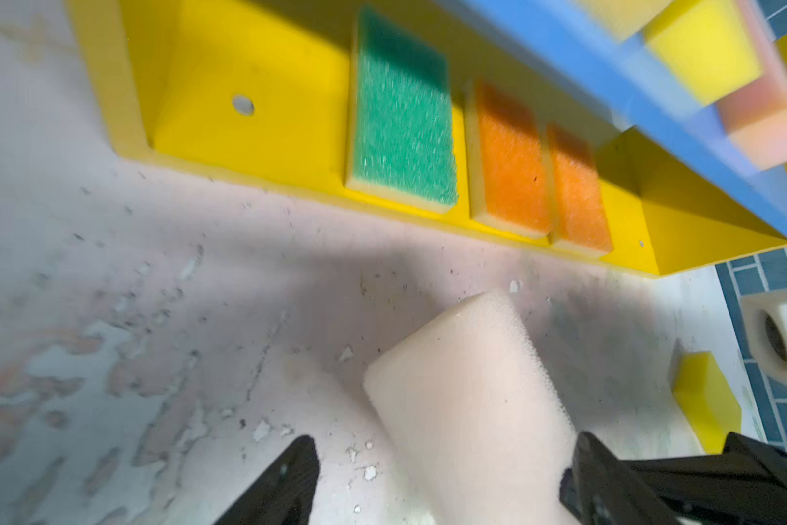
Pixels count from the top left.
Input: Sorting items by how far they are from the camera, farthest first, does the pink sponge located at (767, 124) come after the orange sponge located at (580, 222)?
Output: yes
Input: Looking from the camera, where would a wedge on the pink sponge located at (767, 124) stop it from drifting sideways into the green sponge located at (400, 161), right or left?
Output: left
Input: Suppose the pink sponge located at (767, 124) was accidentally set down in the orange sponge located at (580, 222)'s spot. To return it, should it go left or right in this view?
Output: right
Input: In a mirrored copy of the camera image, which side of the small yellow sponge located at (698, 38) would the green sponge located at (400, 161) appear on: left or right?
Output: right
